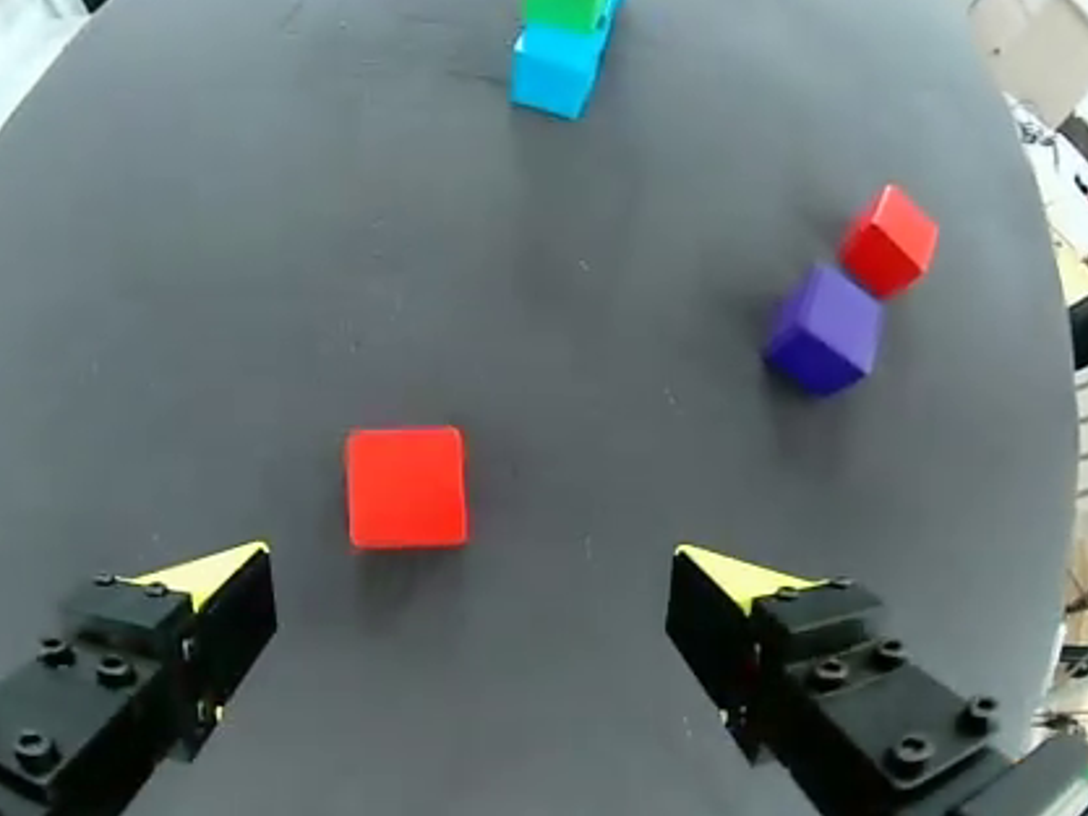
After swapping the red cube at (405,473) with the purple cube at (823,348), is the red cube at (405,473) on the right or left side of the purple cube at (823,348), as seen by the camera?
Right
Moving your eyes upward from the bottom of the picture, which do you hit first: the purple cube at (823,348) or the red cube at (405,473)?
The red cube
